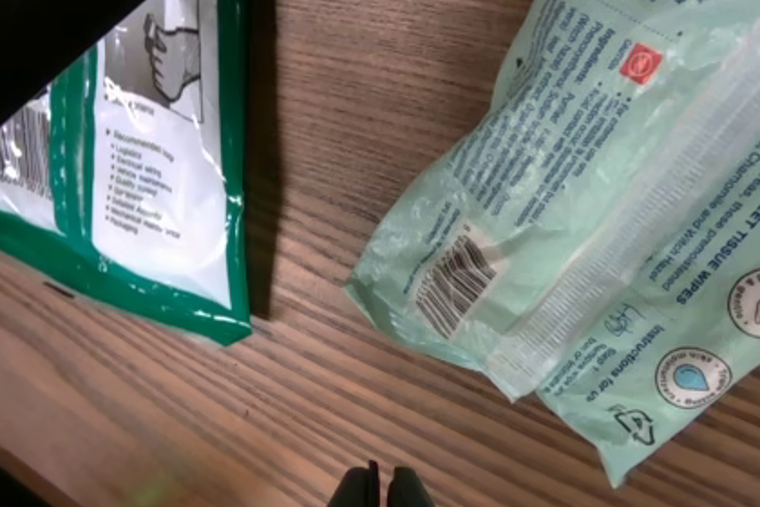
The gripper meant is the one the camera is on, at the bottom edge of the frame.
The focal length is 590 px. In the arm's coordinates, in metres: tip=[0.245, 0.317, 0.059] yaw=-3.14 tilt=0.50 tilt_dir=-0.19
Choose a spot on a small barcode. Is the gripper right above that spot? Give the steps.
Small barcode: at (456, 279)
Spot straight below the gripper: (478, 374)
Offset right in the picture ≈ -0.006 m
Offset up in the picture ≈ 0.021 m
Picture right, in the arm's axes = (cos(yaw), sin(yaw)) = (cos(-3.14), sin(-3.14)) = (-1.000, -0.002)
Picture up, in the arm's axes = (-sin(yaw), cos(yaw)) = (0.002, -1.000)
Move = offset right × picture right + offset up × picture up = -0.006 × (-1.000, -0.002) + 0.021 × (0.002, -1.000) = (0.006, -0.021) m
New position = tip + move = (0.245, 0.317) + (0.006, -0.021) = (0.251, 0.296) m
Distance to move = √(0.006² + (-0.021)²) = 0.022 m
Lined up (within 0.02 m)? 0.022 ≥ 0.02, so no
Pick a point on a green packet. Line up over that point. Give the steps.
Green packet: at (715, 147)
Spot straight below the gripper: (478, 374)
Offset right in the picture ≈ 0.039 m
Offset up in the picture ≈ 0.053 m
Picture right, in the arm's axes = (cos(yaw), sin(yaw)) = (cos(-3.14), sin(-3.14)) = (-1.000, -0.002)
Picture up, in the arm's axes = (-sin(yaw), cos(yaw)) = (0.002, -1.000)
Move = offset right × picture right + offset up × picture up = 0.039 × (-1.000, -0.002) + 0.053 × (0.002, -1.000) = (-0.039, -0.053) m
New position = tip + move = (0.245, 0.317) + (-0.039, -0.053) = (0.206, 0.264) m
Distance to move = √((-0.039)² + (-0.053)²) = 0.066 m
Lined up before the move (within 0.02 m)? 0.066 ≥ 0.02, so no
